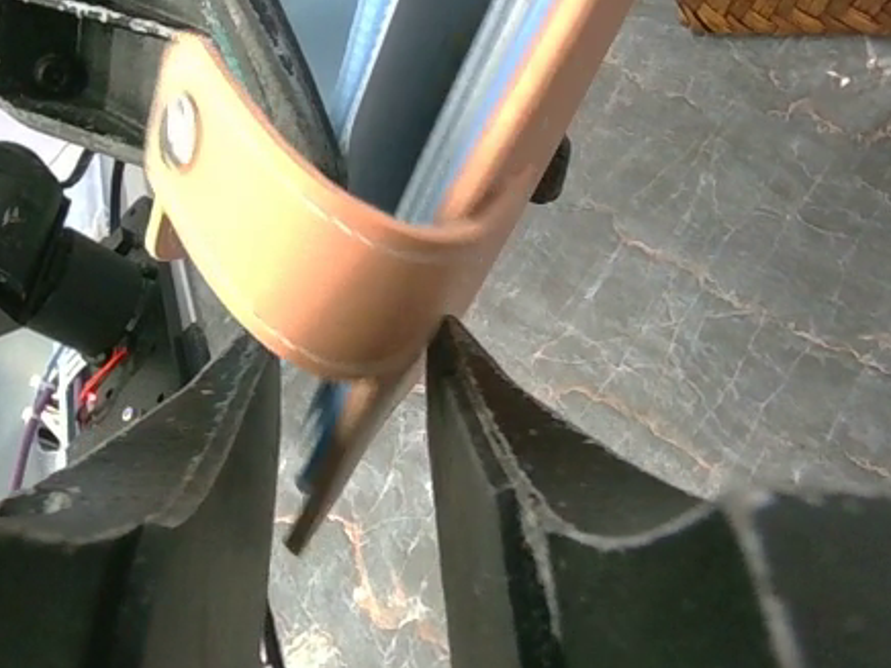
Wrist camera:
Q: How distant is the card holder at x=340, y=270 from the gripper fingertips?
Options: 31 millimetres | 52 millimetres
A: 52 millimetres
